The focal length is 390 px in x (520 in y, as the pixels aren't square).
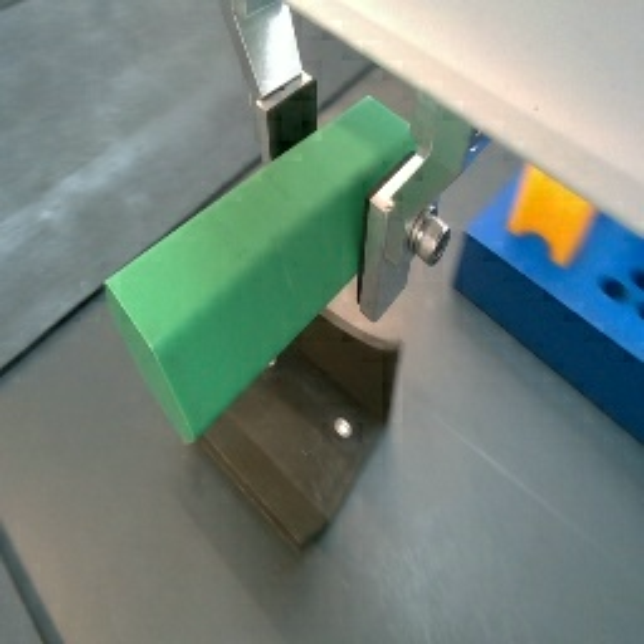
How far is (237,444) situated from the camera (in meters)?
0.274

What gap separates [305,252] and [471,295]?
0.274m

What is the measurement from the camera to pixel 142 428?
1.001 ft

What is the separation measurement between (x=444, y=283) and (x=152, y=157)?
0.310 metres

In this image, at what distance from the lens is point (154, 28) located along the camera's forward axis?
421mm

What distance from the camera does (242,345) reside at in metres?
0.113

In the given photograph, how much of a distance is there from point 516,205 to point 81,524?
0.372m

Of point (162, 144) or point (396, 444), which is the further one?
point (162, 144)

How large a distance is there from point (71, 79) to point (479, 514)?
1.495 ft

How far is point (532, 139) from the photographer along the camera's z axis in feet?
0.213

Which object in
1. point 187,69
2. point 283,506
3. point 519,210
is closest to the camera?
point 283,506

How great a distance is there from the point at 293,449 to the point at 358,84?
435 millimetres

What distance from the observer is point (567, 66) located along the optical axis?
0.057m

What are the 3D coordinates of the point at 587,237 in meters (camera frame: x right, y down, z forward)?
(0.223, -0.052, 0.318)

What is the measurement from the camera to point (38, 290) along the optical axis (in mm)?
349

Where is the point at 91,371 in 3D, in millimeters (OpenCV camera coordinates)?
(-191, 32, 334)

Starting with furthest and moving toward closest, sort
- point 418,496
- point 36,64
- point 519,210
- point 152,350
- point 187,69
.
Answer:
point 187,69 → point 36,64 → point 519,210 → point 418,496 → point 152,350

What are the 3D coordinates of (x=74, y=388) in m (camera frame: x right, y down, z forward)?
(-0.202, 0.042, 0.326)

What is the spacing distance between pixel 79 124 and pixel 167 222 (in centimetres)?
10.4

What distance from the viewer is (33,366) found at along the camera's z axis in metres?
0.339

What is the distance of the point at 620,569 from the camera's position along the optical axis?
244mm

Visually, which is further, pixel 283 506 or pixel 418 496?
pixel 418 496

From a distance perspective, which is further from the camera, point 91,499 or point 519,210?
point 519,210
